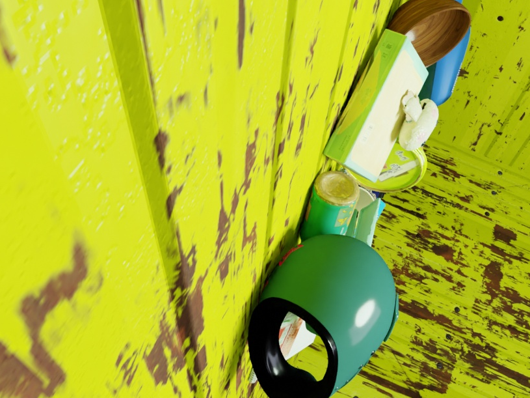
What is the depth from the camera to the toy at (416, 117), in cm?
90.3
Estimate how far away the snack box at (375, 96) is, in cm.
87.2
